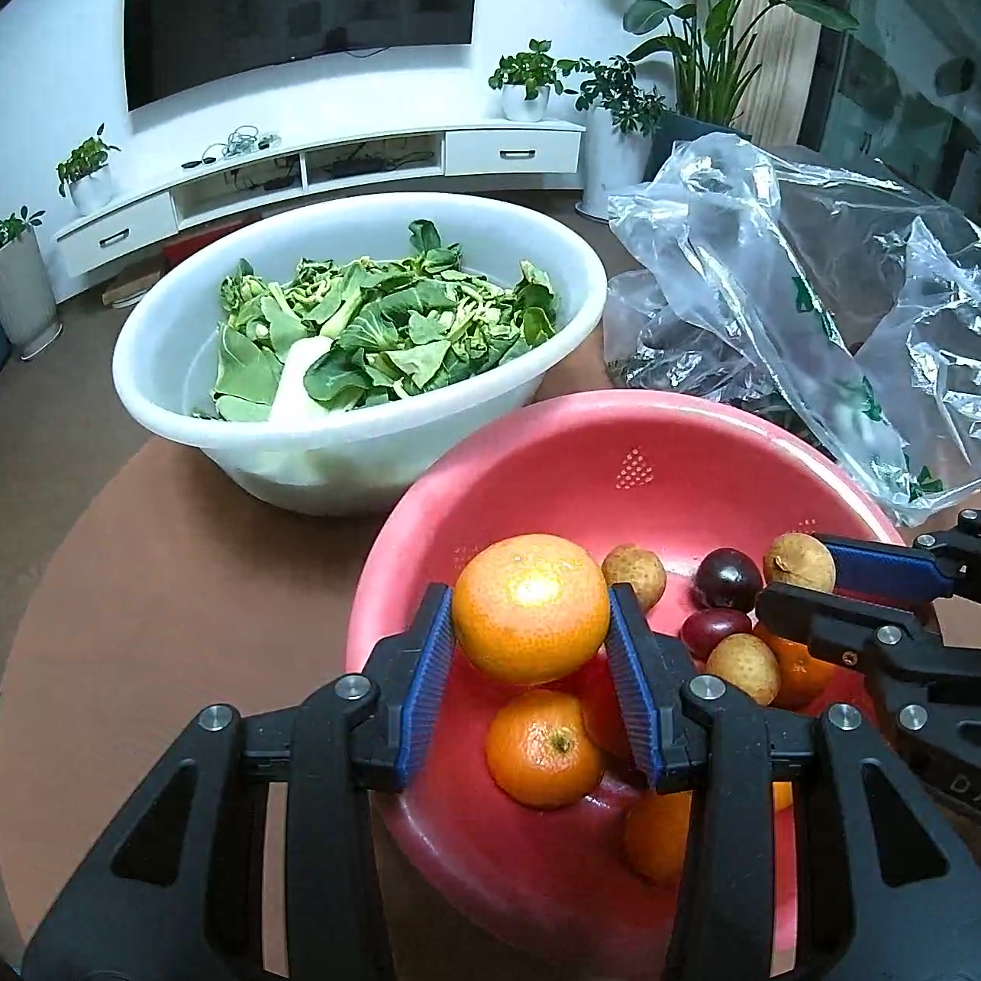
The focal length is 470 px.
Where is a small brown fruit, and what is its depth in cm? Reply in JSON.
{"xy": [634, 566], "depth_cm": 16.7}
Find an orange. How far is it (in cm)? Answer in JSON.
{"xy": [532, 603], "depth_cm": 10.0}
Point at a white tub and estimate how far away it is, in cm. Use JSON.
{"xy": [350, 462], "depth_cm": 14.8}
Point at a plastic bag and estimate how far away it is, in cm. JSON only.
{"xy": [778, 266], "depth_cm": 16.7}
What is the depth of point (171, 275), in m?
0.184
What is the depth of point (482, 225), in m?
0.257
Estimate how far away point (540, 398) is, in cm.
25.8
